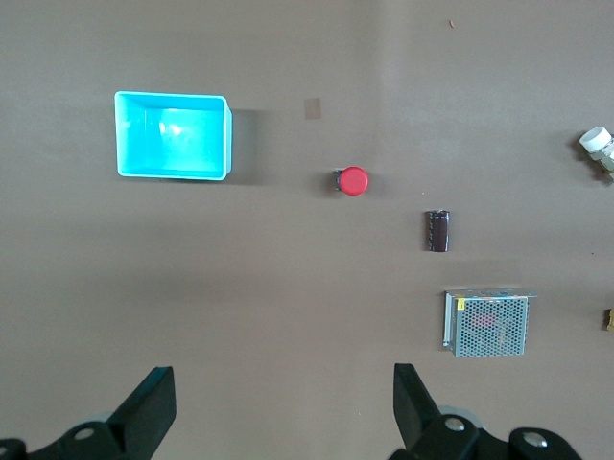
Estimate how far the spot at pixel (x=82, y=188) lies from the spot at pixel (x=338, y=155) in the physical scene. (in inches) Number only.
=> 15.5
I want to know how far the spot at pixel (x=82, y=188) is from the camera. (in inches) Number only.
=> 22.2
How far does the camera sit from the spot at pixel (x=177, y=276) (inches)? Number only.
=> 23.3
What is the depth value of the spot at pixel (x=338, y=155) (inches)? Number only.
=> 22.1
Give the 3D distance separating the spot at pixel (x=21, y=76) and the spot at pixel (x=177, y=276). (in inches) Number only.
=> 14.4
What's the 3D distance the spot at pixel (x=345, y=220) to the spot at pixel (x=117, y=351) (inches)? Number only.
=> 17.0
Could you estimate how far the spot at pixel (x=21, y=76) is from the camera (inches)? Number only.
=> 21.1
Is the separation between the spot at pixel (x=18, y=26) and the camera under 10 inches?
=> nope
